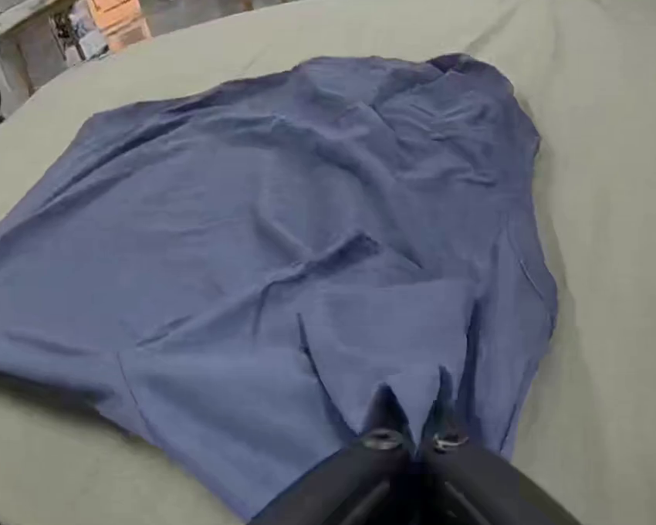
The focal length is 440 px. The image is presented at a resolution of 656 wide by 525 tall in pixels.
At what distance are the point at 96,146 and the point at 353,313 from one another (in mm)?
511

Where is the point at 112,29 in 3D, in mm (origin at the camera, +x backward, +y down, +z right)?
(-5385, -3216, -3303)

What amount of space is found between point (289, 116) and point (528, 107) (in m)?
0.24

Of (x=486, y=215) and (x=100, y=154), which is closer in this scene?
(x=486, y=215)

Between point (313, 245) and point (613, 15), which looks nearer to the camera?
point (313, 245)

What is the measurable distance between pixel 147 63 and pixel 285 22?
349mm

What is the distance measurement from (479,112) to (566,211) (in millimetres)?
132

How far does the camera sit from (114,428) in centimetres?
24.6

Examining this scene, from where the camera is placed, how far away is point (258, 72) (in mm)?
621

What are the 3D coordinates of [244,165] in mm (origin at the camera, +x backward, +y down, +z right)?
(-400, -88, -80)

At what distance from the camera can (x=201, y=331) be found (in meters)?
0.27

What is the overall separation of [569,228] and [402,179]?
12.6cm

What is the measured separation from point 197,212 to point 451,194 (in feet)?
0.69

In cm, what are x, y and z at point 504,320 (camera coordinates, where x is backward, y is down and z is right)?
(-21.8, 3.2, 9.2)

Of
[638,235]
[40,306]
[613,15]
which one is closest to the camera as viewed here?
[638,235]

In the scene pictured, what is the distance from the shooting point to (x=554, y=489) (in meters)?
0.16

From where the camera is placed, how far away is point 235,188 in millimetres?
376

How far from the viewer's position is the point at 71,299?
340 mm

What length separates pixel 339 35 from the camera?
2.216ft

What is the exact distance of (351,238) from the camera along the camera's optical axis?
0.948ft

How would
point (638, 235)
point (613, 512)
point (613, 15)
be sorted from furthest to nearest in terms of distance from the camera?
point (613, 15) → point (638, 235) → point (613, 512)

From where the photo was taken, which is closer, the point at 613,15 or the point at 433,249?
the point at 433,249

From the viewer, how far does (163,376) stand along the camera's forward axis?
0.21 m
